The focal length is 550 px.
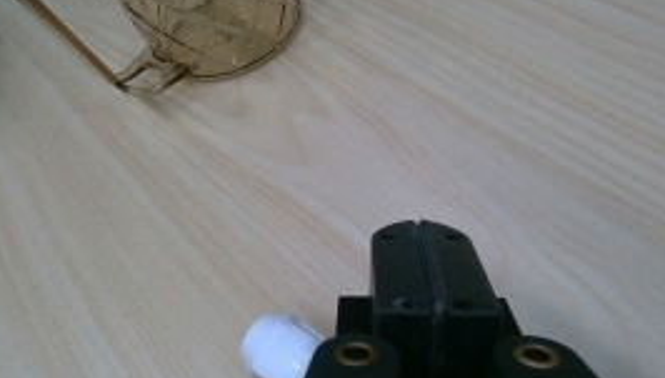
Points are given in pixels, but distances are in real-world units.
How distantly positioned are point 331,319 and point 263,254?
3.5cm

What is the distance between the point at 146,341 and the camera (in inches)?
6.83

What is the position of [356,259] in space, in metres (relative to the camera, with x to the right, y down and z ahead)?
(0.008, 0.022, 0.172)

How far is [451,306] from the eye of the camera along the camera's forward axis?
7.5 centimetres

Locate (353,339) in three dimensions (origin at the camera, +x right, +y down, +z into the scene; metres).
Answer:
(0.003, 0.020, 0.073)

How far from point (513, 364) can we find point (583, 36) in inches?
7.02

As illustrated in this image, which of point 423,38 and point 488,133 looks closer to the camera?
point 488,133

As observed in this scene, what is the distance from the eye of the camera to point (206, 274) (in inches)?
7.24

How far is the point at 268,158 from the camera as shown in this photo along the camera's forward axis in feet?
0.686

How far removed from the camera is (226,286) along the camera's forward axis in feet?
0.586

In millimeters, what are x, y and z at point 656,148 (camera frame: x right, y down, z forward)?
(104, -13, 169)

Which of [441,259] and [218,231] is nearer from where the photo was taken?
[441,259]

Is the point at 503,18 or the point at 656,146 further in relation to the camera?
the point at 503,18

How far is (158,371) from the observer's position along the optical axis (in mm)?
166

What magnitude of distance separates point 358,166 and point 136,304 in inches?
3.51

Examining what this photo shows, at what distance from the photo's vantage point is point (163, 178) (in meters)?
0.217

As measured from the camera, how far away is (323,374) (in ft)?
0.214

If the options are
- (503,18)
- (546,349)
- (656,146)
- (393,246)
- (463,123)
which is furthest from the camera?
(503,18)

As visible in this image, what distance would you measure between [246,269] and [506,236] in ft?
0.277

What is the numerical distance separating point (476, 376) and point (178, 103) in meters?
0.200

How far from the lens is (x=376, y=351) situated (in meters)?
0.070

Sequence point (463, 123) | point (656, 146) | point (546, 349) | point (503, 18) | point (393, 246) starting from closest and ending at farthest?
1. point (546, 349)
2. point (393, 246)
3. point (656, 146)
4. point (463, 123)
5. point (503, 18)

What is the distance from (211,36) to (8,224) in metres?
0.111
